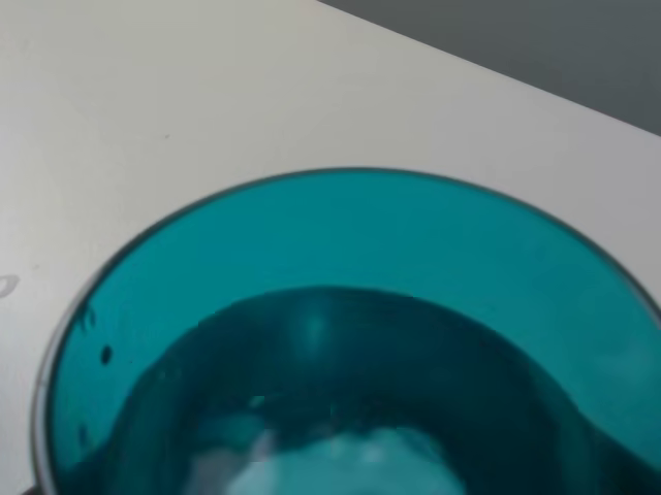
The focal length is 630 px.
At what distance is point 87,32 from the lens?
0.356 metres

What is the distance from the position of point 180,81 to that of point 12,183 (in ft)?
0.331

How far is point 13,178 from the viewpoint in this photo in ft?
0.838

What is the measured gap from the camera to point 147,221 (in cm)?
23.8

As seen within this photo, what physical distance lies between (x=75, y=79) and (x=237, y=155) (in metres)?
0.105

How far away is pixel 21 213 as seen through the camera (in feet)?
0.788

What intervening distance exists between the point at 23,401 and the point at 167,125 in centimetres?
15.0

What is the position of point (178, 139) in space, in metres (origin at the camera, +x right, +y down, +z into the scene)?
(-0.069, -0.049, 0.281)

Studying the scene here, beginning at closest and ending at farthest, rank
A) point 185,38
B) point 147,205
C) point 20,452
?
point 20,452
point 147,205
point 185,38

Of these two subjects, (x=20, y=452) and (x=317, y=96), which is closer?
(x=20, y=452)

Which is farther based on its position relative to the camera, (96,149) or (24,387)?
(96,149)

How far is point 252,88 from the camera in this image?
31.7cm

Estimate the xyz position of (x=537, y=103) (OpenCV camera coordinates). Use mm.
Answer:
(99, -71, 308)

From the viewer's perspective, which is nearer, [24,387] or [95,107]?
[24,387]

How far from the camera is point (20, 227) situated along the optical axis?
0.234 m

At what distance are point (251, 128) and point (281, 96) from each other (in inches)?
1.24

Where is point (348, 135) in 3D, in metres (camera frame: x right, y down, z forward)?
(0.007, -0.053, 0.290)

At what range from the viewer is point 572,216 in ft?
0.827

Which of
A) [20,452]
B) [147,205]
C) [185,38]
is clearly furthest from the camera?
[185,38]

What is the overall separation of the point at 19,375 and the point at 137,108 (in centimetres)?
15.4

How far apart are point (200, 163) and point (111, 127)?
0.051m

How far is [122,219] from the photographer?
23.9 cm

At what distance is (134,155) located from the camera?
0.271 m
